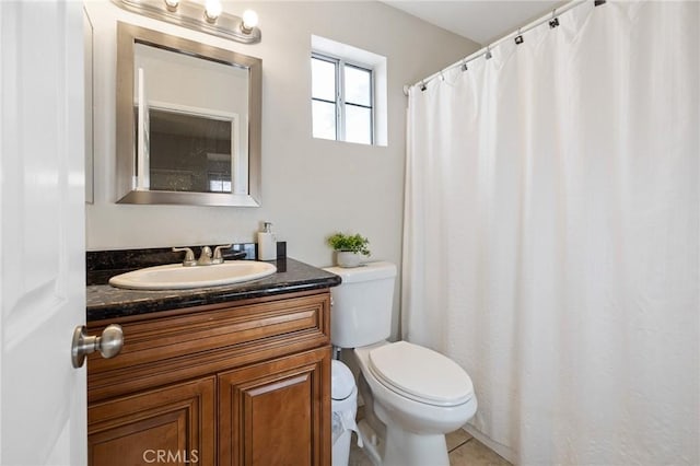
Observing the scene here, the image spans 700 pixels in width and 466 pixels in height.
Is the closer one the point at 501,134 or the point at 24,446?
the point at 24,446

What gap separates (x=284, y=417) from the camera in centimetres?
106

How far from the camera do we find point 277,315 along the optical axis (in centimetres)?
104

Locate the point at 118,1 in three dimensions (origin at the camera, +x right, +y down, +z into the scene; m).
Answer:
(-0.90, -0.90, 1.25)

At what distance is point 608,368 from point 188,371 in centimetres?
142

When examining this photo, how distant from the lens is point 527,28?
1.36m

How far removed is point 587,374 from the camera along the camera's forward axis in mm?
1219

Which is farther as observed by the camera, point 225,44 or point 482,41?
point 482,41

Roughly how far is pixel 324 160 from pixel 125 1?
1.02 meters

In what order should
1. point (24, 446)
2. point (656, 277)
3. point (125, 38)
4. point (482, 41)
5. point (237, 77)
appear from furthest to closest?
point (482, 41), point (237, 77), point (125, 38), point (656, 277), point (24, 446)

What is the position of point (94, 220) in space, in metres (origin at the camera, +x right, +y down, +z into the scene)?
(-0.98, -0.05, 1.23)

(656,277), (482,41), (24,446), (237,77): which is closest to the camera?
(24,446)

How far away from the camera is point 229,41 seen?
147 cm

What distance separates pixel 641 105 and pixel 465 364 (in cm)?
134

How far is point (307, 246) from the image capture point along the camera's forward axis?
170 cm

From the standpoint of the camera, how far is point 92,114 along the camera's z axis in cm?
118

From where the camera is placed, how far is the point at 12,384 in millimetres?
312

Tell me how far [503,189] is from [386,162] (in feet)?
2.35

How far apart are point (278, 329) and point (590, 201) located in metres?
1.22

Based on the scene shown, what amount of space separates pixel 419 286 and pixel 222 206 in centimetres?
122

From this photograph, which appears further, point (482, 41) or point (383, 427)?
point (482, 41)

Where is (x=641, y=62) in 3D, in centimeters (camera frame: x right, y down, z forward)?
(96, -56, 106)

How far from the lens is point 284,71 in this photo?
5.29ft
